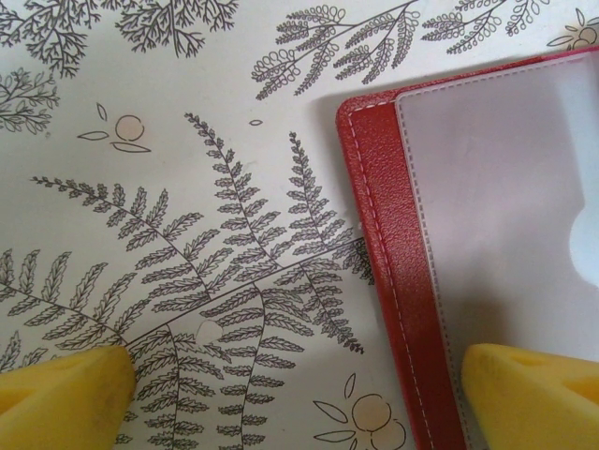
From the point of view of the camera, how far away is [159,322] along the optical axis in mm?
96

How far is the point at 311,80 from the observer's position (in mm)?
99

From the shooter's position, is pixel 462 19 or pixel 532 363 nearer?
pixel 532 363

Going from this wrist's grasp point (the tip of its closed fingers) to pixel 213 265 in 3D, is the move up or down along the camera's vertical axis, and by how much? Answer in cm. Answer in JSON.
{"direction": "up", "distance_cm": 2.4}

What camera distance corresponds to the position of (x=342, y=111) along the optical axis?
92 millimetres

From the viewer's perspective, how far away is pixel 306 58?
3.91 inches

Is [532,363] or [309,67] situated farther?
[309,67]

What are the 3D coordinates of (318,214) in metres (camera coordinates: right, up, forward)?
(0.004, 0.003, 0.098)

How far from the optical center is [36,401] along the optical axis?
0.193 feet

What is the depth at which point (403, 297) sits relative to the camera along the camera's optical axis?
0.093m

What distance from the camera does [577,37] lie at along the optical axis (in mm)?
103

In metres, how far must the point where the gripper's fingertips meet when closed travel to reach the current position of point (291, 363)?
0.006

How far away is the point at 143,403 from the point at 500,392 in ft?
0.290

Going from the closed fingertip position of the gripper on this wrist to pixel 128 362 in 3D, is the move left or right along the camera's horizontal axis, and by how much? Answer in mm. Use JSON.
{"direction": "left", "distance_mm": 45}

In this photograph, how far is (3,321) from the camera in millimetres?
94

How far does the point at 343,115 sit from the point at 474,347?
0.068 m

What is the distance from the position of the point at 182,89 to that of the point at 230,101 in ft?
0.044

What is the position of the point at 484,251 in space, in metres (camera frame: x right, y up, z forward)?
(0.047, -0.007, 0.094)

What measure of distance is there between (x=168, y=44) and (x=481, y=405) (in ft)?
0.406

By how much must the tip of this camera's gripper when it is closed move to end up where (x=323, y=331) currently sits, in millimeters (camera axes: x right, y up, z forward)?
(4, 6, 4)

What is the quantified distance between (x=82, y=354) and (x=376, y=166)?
3.21 inches

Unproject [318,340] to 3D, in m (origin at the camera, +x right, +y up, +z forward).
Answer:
(0.004, -0.031, 0.097)

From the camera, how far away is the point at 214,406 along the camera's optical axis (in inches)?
3.77
